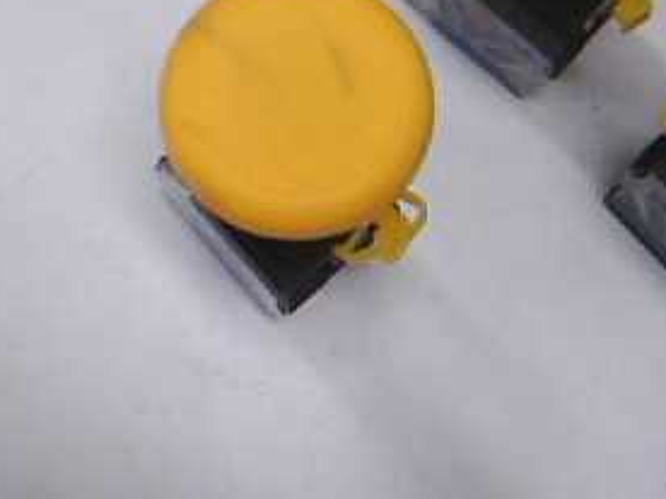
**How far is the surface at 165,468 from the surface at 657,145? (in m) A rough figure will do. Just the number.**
0.11

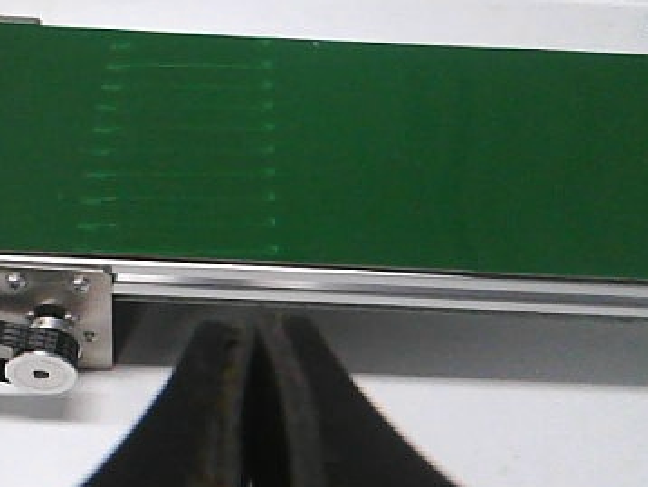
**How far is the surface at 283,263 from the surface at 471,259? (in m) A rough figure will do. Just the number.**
0.07

